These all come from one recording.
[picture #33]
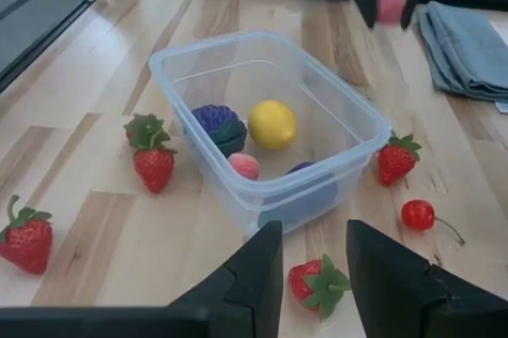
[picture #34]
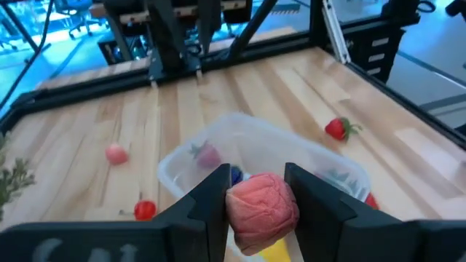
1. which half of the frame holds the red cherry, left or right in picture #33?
right
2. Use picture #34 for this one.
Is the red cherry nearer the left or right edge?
left
